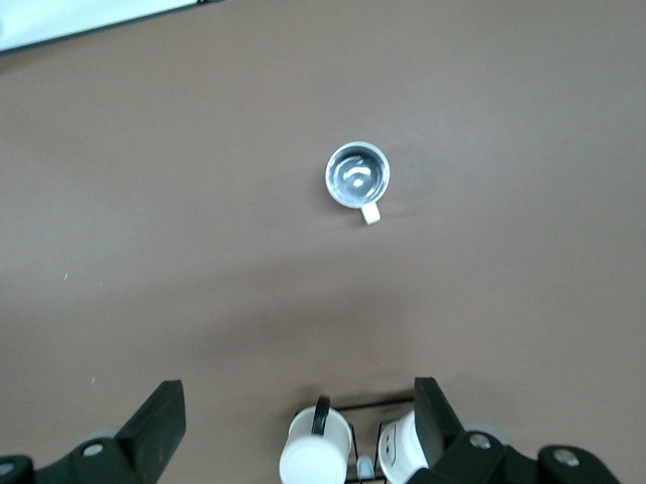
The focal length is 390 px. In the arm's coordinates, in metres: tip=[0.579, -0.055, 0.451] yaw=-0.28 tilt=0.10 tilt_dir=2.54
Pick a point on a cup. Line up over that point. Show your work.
Cup: at (357, 171)
Going straight down, the gripper lands at: (344, 256)
Offset right in the image ≈ 0.022 m
Offset up in the image ≈ 0.128 m
Image right, in the arm's axes = (cos(yaw), sin(yaw)) = (cos(-0.28), sin(-0.28)) = (0.961, -0.276)
Image up, in the arm's axes = (-sin(yaw), cos(yaw)) = (0.276, 0.961)
Move = offset right × image right + offset up × image up = 0.022 × (0.961, -0.276) + 0.128 × (0.276, 0.961) = (0.056, 0.117) m
Target = tip + move = (0.579, -0.055) + (0.056, 0.117) = (0.635, 0.062) m
Distance to move = √(0.056² + 0.117²) = 0.130 m
Lined up before moving (within 0.02 m)? 0.130 ≥ 0.02, so no
